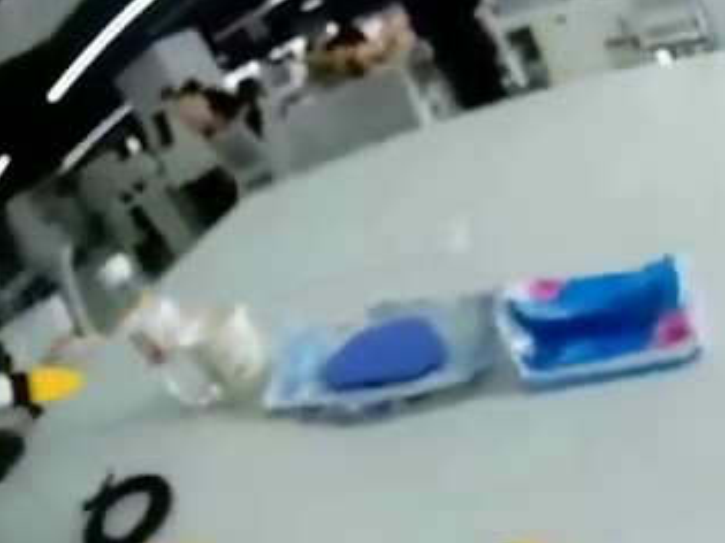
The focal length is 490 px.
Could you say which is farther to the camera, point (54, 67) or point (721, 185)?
point (54, 67)

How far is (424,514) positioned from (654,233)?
308 millimetres

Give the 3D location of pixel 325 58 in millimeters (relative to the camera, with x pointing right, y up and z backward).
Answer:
(-185, 1120, -2377)

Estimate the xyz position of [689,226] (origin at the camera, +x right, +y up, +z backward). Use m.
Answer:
(0.286, 0.048, -0.358)

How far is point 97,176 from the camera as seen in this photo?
4497 millimetres

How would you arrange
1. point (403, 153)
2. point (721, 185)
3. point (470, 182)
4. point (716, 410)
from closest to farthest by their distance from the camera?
point (716, 410) < point (721, 185) < point (470, 182) < point (403, 153)

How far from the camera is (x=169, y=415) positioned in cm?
49.3

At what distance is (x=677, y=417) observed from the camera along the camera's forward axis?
22.5 centimetres

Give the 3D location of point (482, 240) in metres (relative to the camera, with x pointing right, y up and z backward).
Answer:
(0.125, 0.034, -0.502)

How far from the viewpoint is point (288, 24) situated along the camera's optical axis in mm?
3499

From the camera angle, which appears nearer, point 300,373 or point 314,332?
point 300,373

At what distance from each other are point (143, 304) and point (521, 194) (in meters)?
0.43

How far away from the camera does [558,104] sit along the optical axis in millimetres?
809

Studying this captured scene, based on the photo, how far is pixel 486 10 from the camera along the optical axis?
8.260ft

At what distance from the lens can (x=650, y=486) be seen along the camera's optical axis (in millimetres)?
201

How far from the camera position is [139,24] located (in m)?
4.08

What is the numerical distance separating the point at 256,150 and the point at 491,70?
1.56m

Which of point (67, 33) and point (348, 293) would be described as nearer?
point (348, 293)

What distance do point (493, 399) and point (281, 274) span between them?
1.421 ft

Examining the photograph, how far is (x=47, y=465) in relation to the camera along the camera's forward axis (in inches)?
21.12

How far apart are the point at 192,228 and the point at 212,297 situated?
11.839 ft

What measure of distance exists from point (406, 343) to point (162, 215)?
4406 mm

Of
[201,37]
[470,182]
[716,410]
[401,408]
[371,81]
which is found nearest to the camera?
[716,410]
